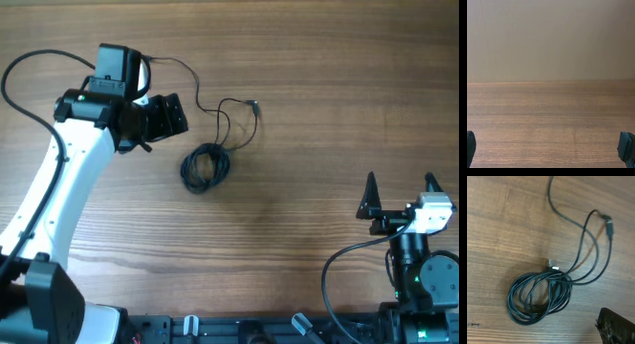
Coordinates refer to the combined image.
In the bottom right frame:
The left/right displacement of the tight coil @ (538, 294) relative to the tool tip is 0.8 cm to the right.
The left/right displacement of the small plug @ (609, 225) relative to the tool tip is 14.1 cm to the right.
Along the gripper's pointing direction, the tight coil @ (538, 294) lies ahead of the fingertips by 14.0 cm.
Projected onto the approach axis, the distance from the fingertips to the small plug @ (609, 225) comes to 21.2 cm.
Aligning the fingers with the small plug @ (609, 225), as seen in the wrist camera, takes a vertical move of 0.7 cm up.
